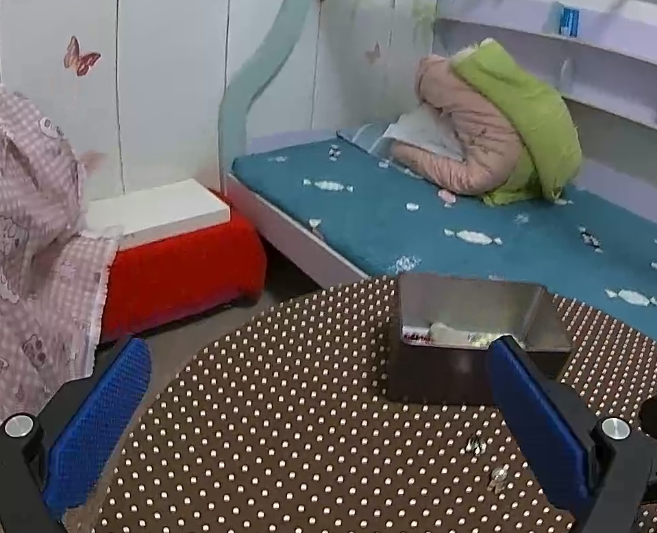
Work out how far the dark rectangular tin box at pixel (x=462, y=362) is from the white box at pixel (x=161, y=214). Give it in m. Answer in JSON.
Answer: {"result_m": 1.138}
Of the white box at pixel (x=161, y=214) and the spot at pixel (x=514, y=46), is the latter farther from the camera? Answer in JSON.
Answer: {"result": true}
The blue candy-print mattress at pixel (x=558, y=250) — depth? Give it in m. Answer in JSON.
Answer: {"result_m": 1.122}
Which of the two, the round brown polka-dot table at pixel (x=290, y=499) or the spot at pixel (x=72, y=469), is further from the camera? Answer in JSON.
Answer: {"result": "round brown polka-dot table at pixel (x=290, y=499)"}
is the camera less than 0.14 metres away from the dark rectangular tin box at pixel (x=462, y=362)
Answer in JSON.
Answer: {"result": false}
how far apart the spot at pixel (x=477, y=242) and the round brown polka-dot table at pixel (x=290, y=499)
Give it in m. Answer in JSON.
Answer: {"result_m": 1.017}
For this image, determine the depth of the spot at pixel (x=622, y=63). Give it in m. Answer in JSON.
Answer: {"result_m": 1.197}
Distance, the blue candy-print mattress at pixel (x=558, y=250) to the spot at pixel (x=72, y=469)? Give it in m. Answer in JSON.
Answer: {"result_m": 1.290}
